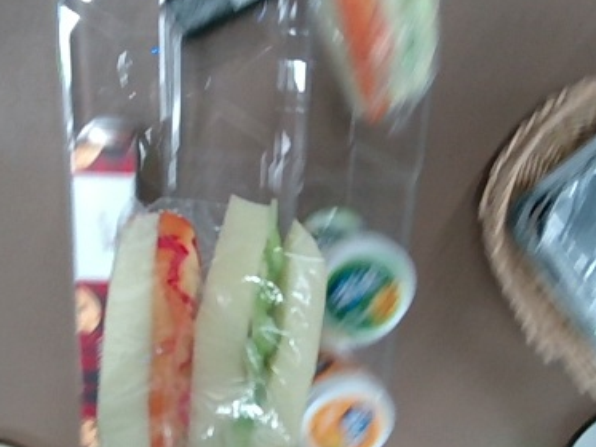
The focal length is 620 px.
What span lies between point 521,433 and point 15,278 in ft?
1.76

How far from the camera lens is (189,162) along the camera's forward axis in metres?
0.52

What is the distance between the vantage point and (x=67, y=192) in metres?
0.51

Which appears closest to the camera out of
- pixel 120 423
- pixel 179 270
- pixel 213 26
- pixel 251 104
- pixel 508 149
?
pixel 120 423

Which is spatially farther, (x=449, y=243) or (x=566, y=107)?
(x=449, y=243)

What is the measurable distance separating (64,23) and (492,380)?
51.7 centimetres

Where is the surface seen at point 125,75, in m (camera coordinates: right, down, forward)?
(-0.139, -0.117, 0.496)

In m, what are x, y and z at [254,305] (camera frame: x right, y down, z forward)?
(-0.010, 0.019, 0.138)

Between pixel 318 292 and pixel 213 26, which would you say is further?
pixel 213 26

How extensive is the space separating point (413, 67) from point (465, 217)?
25.3cm

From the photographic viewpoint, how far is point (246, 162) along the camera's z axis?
1.733 ft

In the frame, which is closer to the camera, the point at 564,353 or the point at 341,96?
the point at 341,96

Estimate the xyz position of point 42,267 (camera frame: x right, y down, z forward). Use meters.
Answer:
(-0.225, 0.038, 0.523)

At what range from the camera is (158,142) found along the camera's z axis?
512 mm

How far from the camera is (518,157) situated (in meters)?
0.55

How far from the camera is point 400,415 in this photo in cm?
62.5

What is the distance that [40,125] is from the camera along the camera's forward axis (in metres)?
0.49

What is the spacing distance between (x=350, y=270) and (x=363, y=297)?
17mm

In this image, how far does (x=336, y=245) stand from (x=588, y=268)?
0.989 feet

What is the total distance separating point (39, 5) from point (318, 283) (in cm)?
42.3

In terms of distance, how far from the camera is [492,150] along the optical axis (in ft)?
1.86

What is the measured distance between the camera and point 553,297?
1.832 ft

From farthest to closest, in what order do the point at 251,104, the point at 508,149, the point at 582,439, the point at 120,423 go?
1. the point at 582,439
2. the point at 508,149
3. the point at 251,104
4. the point at 120,423
